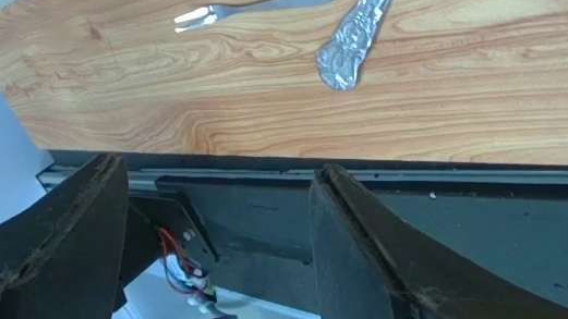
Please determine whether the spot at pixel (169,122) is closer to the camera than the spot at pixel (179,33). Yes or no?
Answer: No.
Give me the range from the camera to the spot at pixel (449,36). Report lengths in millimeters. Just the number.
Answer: 303
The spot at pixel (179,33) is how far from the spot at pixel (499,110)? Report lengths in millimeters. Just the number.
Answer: 227
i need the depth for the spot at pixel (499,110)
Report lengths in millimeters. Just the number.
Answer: 311
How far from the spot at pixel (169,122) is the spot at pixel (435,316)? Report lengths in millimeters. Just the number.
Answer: 493
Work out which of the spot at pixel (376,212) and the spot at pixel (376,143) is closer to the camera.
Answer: spot at pixel (376,212)
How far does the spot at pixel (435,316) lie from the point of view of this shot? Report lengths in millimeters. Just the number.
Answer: 68
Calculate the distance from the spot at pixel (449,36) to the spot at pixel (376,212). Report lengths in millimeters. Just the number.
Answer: 210
